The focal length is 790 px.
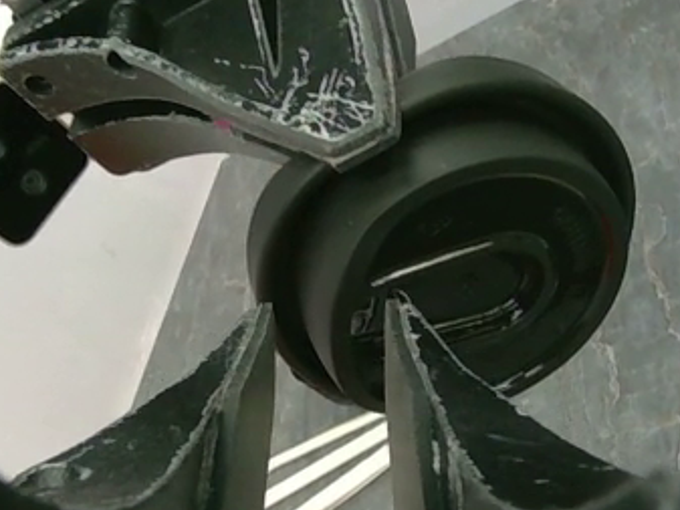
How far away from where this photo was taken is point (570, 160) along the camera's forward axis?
150 mm

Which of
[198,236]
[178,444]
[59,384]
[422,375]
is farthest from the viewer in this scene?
[198,236]

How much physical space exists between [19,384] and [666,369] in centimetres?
58.0

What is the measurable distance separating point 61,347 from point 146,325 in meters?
0.099

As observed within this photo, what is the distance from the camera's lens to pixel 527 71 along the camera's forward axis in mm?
156

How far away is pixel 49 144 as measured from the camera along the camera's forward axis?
0.252 metres

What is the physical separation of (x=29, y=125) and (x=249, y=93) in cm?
11.3

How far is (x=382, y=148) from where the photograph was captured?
142 millimetres

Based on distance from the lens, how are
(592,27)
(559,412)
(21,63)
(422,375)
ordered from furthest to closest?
(592,27)
(559,412)
(21,63)
(422,375)

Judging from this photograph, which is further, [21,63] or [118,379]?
[118,379]

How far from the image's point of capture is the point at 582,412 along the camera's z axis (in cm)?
43.5

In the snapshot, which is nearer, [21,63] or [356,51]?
[356,51]

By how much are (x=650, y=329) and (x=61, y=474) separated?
407 millimetres

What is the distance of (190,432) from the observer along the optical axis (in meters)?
0.088

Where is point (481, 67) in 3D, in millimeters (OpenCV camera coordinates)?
(27, -36, 152)

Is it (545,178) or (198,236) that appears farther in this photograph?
(198,236)

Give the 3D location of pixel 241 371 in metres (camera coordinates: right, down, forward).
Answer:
(-0.014, 0.016, 0.110)

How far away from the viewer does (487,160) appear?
0.468 feet

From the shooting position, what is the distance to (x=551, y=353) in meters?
0.180

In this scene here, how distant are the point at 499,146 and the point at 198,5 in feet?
0.308

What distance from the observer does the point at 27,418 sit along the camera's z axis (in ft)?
2.438

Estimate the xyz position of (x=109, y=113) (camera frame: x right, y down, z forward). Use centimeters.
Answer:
(-6.3, -3.9, 21.5)

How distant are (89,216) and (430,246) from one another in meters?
0.745
